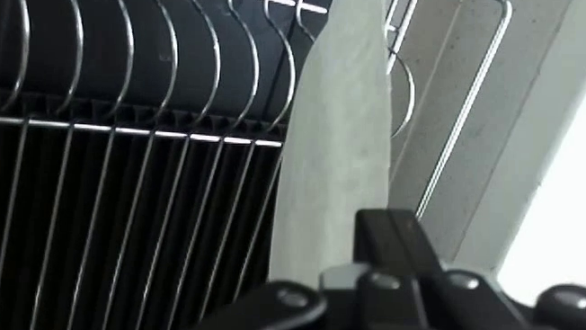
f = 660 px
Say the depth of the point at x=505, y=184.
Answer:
~0.565 metres
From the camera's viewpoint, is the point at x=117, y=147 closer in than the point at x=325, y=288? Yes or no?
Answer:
no
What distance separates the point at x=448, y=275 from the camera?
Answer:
~0.132 metres
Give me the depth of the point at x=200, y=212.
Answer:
~0.447 metres
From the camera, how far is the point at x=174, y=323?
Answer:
~0.478 metres
